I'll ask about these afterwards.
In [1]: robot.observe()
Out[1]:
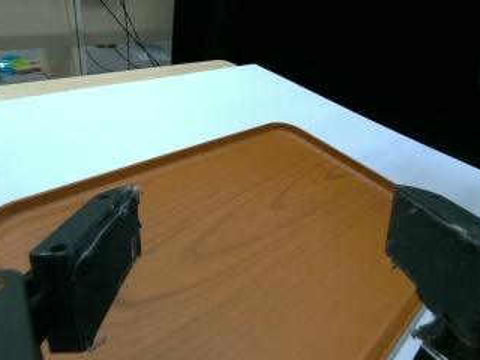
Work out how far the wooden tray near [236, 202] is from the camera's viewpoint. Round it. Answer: 13 inches
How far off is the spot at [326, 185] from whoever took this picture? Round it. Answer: 15 inches
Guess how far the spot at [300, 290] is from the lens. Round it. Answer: 10 inches
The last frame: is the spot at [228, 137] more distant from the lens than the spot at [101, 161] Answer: Yes
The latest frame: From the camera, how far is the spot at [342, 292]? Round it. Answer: 10 inches
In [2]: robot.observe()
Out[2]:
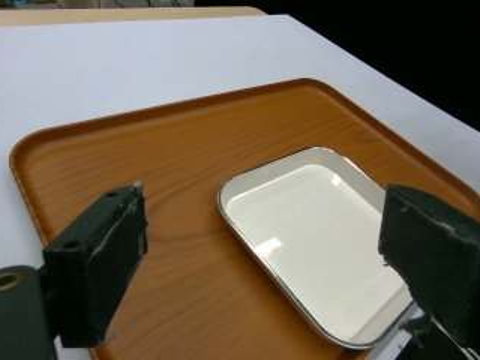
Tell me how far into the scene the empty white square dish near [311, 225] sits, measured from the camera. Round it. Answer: 11 inches
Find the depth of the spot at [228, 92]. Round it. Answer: 15 inches
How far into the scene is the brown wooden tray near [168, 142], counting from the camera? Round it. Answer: 12 inches
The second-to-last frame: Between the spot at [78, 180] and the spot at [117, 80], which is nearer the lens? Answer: The spot at [78, 180]
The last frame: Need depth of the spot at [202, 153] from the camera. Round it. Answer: 12 inches
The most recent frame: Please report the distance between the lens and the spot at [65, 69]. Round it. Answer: 14 inches
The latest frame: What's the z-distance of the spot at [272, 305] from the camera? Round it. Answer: 9 inches
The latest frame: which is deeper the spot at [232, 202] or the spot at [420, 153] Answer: The spot at [420, 153]
